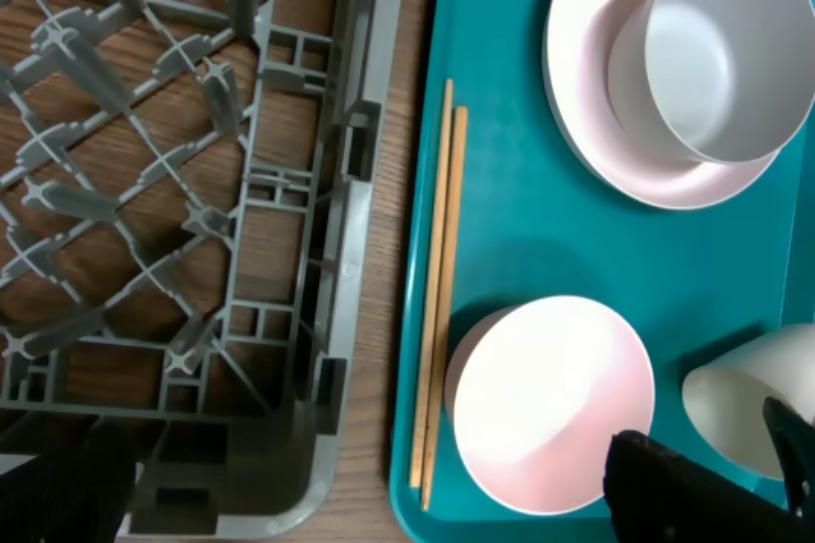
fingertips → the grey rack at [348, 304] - 3.5 inches
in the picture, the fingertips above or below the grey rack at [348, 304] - below
